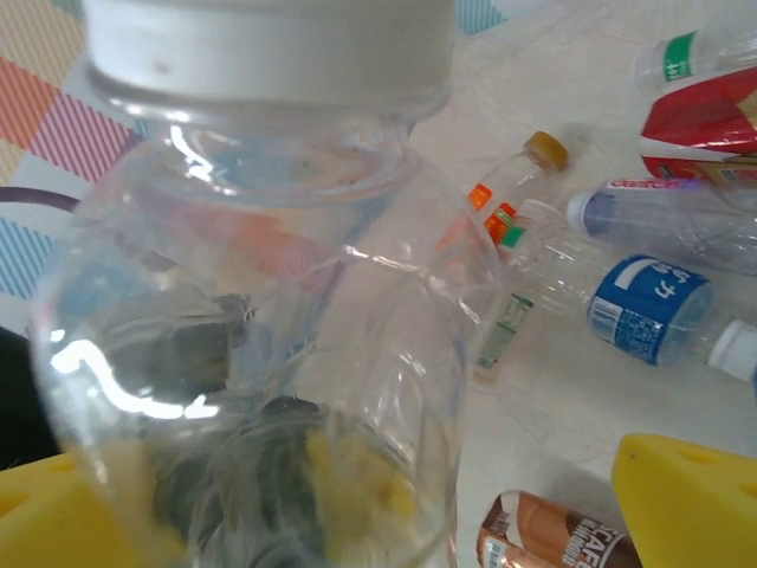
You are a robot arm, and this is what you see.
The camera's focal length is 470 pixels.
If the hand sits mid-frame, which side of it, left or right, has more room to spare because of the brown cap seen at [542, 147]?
Left.
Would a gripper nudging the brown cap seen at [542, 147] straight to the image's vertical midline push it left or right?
Left.
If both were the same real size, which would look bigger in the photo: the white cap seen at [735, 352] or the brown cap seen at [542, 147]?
The white cap.
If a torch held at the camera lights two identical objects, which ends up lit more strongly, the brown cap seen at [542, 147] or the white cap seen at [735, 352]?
The white cap.
